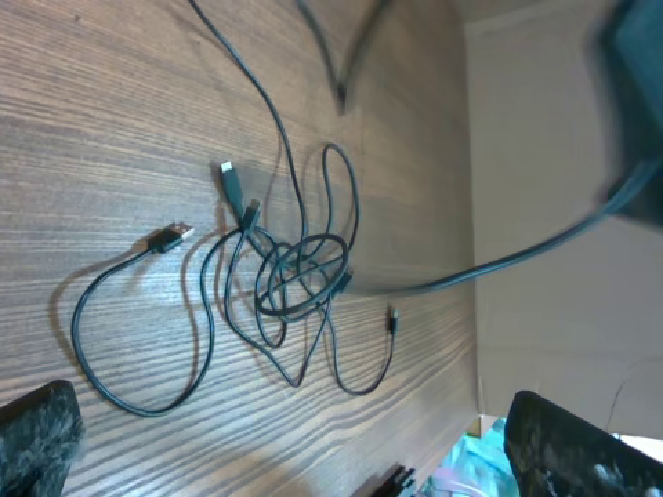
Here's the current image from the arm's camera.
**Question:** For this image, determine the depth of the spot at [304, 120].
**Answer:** About 418 millimetres from the camera.

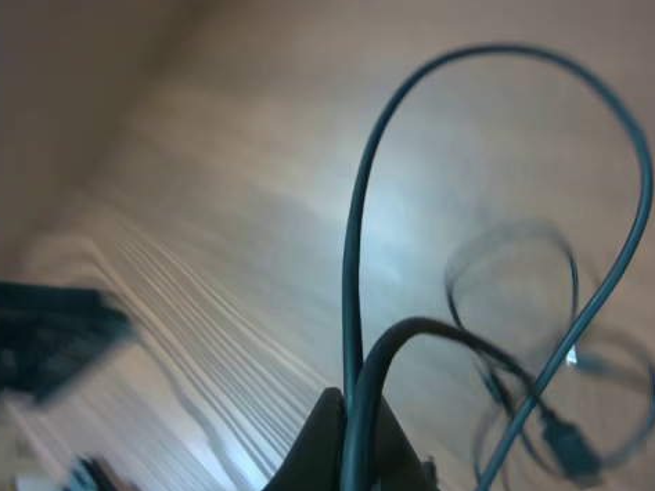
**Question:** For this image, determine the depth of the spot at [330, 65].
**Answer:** About 573 millimetres from the camera.

